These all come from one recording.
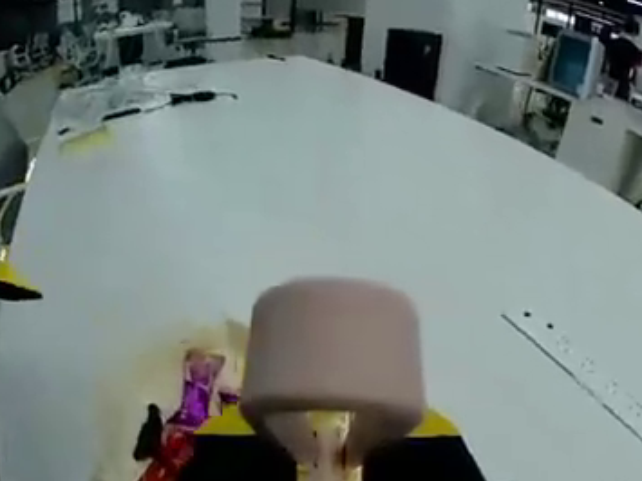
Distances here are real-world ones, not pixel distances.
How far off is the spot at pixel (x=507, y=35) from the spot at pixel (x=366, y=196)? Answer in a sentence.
distance from the spot at pixel (x=366, y=196) to the spot at pixel (x=507, y=35) is roughly 233.3 cm

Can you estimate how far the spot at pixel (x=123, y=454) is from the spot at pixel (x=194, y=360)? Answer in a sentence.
Between the spot at pixel (x=194, y=360) and the spot at pixel (x=123, y=454), the distance is 11.3 cm.

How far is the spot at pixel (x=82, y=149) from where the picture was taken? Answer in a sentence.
In this image, the depth of the spot at pixel (x=82, y=149) is roughly 76.5 cm.

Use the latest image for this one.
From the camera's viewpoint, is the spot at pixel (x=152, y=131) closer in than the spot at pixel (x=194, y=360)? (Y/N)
N.

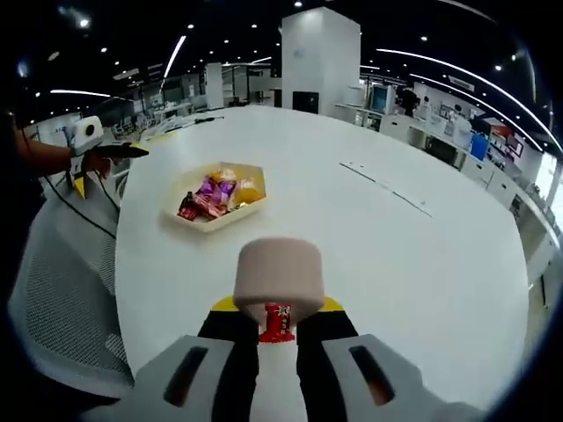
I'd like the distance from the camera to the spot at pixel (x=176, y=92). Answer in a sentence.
From the lens, the spot at pixel (x=176, y=92) is about 470.8 cm away.

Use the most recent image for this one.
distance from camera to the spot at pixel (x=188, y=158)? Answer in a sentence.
From where the picture was taken, the spot at pixel (x=188, y=158) is about 54.1 cm away.

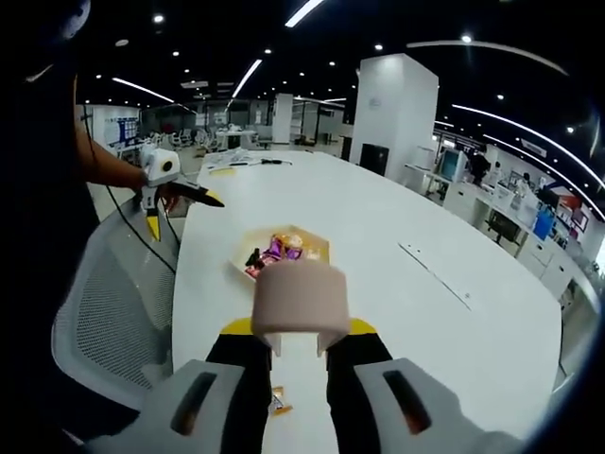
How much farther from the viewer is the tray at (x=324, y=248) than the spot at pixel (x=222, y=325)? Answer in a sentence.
The range offset of the tray at (x=324, y=248) beyond the spot at pixel (x=222, y=325) is 16.8 cm.

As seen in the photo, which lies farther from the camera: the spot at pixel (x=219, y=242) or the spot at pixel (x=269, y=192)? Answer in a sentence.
Of the spot at pixel (x=219, y=242) and the spot at pixel (x=269, y=192), the more remote from the camera is the spot at pixel (x=269, y=192).

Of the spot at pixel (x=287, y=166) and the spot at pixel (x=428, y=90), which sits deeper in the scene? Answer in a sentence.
Between the spot at pixel (x=287, y=166) and the spot at pixel (x=428, y=90), the more distant from the lens is the spot at pixel (x=428, y=90).

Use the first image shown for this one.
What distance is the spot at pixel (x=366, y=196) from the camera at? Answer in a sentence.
Measured from the camera, the spot at pixel (x=366, y=196) is 63.4 cm away.

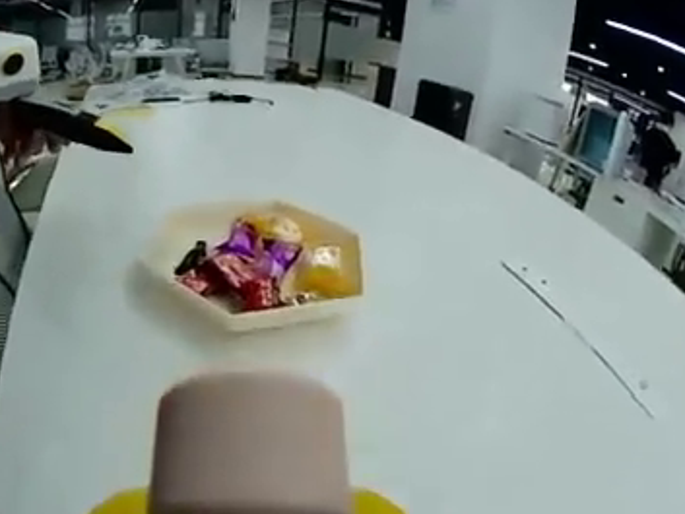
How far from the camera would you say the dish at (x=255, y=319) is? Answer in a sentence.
The range from the camera to the dish at (x=255, y=319) is 29.8 cm.

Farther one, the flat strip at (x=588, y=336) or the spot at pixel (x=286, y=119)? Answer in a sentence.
Comparing the spot at pixel (x=286, y=119) and the flat strip at (x=588, y=336), the more distant object is the spot at pixel (x=286, y=119).

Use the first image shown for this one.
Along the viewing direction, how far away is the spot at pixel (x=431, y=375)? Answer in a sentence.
The spot at pixel (x=431, y=375) has a depth from the camera of 35.3 cm.

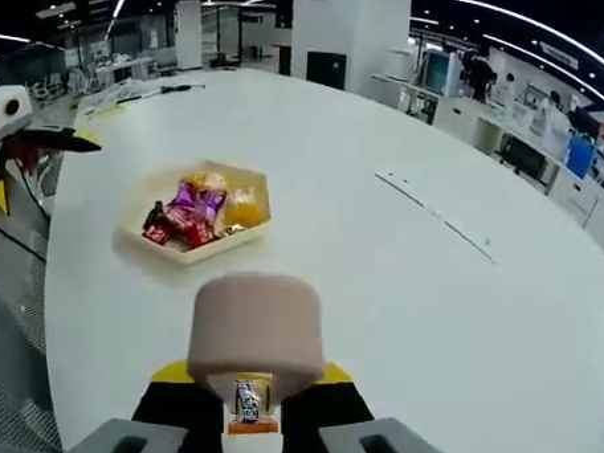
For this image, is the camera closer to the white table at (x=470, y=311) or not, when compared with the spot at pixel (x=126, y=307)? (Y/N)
N.

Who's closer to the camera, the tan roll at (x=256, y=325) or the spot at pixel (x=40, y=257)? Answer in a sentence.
Of the tan roll at (x=256, y=325) and the spot at pixel (x=40, y=257), the shallower in depth is the tan roll at (x=256, y=325).

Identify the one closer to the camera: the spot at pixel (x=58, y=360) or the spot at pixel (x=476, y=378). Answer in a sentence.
Between the spot at pixel (x=58, y=360) and the spot at pixel (x=476, y=378), the one closer to the camera is the spot at pixel (x=58, y=360).

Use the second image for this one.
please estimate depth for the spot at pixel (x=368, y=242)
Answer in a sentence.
Measured from the camera, the spot at pixel (x=368, y=242) is 26.6 cm away.

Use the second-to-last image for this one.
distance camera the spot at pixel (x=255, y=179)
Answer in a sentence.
The spot at pixel (x=255, y=179) lies at roughly 61.6 cm from the camera.

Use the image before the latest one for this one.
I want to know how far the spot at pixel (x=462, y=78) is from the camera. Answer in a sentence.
The camera depth at the spot at pixel (x=462, y=78) is 284.9 cm.

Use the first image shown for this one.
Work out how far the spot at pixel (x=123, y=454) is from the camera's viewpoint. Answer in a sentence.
The range from the camera to the spot at pixel (x=123, y=454) is 25.3 cm.

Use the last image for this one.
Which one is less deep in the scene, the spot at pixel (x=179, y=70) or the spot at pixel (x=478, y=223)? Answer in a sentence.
Checking the spot at pixel (x=179, y=70) against the spot at pixel (x=478, y=223), the one with less depth is the spot at pixel (x=478, y=223).

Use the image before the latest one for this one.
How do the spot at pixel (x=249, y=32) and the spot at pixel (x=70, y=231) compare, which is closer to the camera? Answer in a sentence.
Of the two, the spot at pixel (x=249, y=32) and the spot at pixel (x=70, y=231), the one nearest the camera is the spot at pixel (x=70, y=231).

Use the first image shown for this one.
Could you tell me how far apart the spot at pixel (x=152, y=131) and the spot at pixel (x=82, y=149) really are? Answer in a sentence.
Between the spot at pixel (x=152, y=131) and the spot at pixel (x=82, y=149), the distance is 18.5 cm.

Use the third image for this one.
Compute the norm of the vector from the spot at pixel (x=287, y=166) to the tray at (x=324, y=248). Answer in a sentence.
In the real scene, the spot at pixel (x=287, y=166) and the tray at (x=324, y=248) are separated by 93.3 cm, point to point.

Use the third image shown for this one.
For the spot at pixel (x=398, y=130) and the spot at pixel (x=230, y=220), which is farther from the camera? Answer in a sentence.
Ranking the spot at pixel (x=398, y=130) and the spot at pixel (x=230, y=220) by depth, the farther comes out as the spot at pixel (x=398, y=130).

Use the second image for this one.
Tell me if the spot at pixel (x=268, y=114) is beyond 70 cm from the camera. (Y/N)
Y.

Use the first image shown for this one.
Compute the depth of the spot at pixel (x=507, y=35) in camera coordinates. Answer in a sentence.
Along the camera's viewing axis, the spot at pixel (x=507, y=35) is 212.7 cm out.

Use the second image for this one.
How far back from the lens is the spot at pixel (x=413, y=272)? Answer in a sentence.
From the look of it, the spot at pixel (x=413, y=272) is 21.4 cm from the camera.

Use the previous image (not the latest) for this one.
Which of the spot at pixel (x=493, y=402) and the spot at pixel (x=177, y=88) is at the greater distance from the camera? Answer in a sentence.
Of the pair the spot at pixel (x=493, y=402) and the spot at pixel (x=177, y=88), the one farther out is the spot at pixel (x=177, y=88).

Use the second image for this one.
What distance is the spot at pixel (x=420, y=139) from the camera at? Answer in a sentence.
Along the camera's viewing axis, the spot at pixel (x=420, y=139) is 201.6 cm out.

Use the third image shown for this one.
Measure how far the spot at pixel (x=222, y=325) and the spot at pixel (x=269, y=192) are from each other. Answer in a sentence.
The distance of the spot at pixel (x=222, y=325) from the spot at pixel (x=269, y=192) is about 60.8 cm.

